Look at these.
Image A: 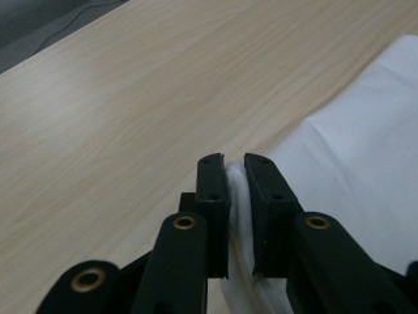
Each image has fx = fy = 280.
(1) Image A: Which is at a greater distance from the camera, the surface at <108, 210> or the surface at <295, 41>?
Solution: surface at <295, 41>
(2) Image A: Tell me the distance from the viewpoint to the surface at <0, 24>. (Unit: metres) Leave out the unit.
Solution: 1.532
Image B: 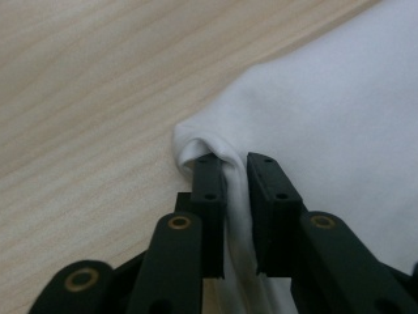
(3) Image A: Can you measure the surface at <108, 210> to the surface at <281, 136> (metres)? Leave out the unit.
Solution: 0.150
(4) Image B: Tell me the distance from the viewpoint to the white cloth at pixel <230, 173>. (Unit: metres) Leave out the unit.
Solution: 0.094
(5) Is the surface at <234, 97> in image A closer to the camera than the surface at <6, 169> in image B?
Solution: no
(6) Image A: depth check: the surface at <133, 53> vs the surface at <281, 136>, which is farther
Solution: surface at <133, 53>
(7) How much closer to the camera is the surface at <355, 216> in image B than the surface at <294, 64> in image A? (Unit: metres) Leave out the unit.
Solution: 0.179
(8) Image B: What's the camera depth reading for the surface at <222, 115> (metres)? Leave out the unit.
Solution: 0.102
